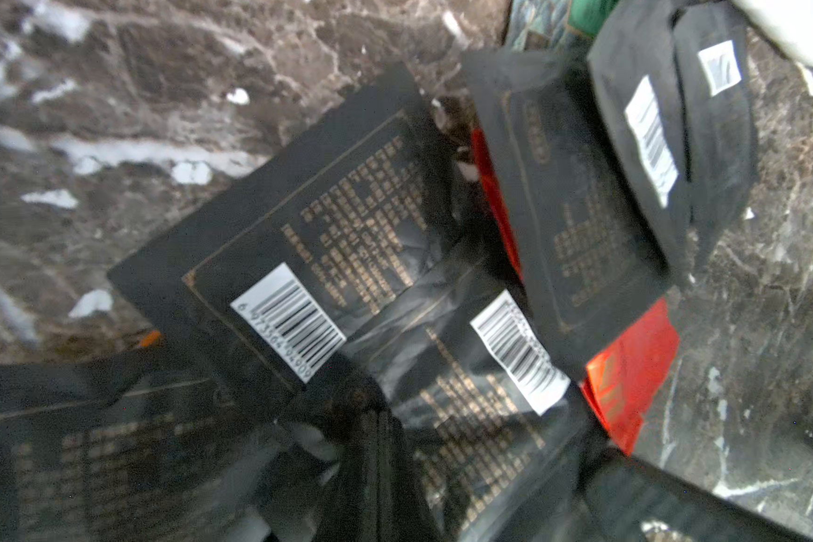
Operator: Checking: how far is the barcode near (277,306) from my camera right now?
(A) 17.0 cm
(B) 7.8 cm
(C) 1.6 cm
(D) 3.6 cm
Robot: (B)
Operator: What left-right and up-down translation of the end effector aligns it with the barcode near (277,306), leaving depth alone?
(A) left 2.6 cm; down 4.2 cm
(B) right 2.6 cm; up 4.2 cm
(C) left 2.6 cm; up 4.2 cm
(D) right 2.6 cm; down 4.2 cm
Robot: (C)
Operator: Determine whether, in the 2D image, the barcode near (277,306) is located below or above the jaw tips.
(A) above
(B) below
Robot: (A)
